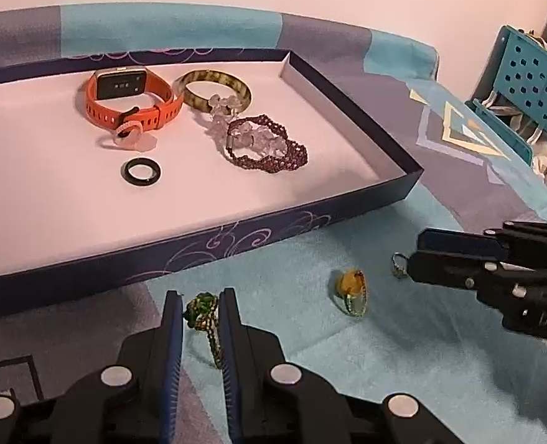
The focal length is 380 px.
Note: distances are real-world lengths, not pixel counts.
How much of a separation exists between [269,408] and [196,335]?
0.10 meters

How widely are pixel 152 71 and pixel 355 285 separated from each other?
227 mm

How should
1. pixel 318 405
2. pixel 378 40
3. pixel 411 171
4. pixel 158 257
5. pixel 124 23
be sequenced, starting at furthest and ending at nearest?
pixel 378 40 > pixel 124 23 > pixel 411 171 > pixel 158 257 > pixel 318 405

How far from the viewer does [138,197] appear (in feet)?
0.69

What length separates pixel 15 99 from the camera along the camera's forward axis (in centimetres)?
22.5

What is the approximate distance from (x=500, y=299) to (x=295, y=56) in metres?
0.29

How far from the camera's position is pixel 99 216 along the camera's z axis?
19.2 centimetres

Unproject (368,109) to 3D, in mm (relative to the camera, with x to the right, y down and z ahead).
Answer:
(105, -119, 393)

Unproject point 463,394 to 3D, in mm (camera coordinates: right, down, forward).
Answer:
(119, 102, 193)

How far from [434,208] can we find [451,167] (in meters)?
0.09

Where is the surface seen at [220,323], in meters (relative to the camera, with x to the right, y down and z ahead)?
(-0.014, 0.029, 0.106)

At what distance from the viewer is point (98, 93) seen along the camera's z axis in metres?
0.25

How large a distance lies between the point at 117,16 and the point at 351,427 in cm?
37.3

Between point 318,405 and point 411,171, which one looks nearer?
point 318,405

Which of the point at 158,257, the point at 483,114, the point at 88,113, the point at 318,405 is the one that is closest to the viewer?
the point at 318,405

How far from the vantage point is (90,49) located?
309 mm

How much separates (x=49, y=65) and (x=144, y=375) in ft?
0.84

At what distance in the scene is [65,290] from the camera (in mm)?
147

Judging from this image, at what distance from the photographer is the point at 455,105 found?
20.54 inches

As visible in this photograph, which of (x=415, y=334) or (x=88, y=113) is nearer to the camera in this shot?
(x=415, y=334)

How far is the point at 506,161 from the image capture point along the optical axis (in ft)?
1.46

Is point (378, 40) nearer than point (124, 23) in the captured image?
No

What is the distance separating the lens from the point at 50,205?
0.602 feet
